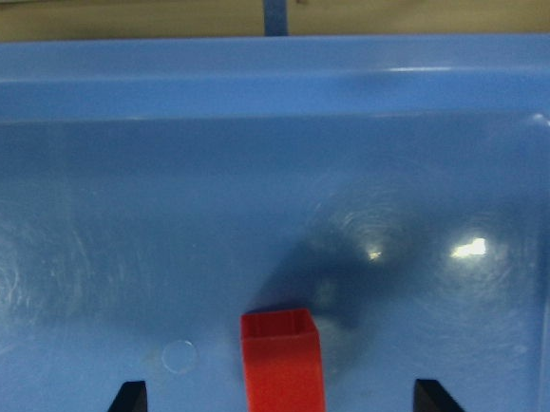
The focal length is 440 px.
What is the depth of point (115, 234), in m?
0.20
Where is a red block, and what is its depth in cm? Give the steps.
Location: (280, 341)
Edge pixels: (246, 387), (322, 380)
Apparent size = sqrt((322 - 246)^2 + (387 - 380)^2) = 76 px
Real size ≈ 3.0 cm
Depth = focal length * real size / apparent size = 440 * 3.0 / 76 = 17.4 cm
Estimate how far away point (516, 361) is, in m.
0.21
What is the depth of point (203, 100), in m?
0.17
